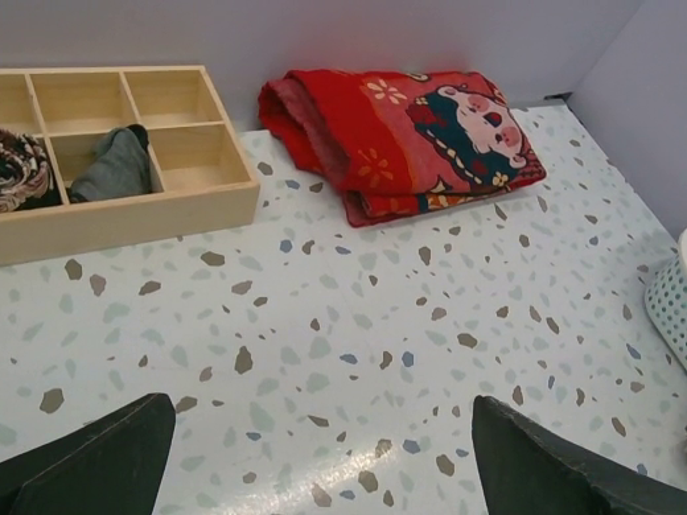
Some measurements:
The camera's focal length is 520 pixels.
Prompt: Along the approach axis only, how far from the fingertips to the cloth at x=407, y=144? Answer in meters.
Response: 0.411

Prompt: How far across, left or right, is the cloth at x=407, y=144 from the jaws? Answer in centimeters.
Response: right by 7.1

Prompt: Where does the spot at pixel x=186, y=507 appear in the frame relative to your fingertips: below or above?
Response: below

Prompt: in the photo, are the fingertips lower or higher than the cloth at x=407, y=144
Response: lower

